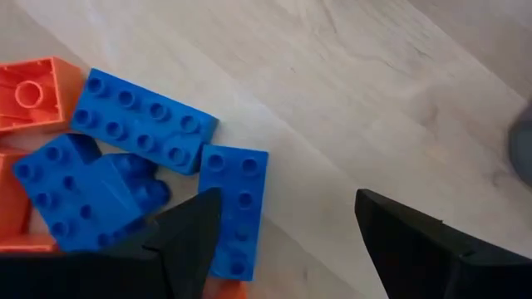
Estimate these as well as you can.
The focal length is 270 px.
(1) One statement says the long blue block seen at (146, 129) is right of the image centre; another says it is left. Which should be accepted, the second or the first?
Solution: the second
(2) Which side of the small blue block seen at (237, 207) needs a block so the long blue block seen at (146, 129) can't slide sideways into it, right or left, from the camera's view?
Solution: left
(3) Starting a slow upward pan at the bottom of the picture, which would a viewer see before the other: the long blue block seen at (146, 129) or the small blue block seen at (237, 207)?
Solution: the small blue block
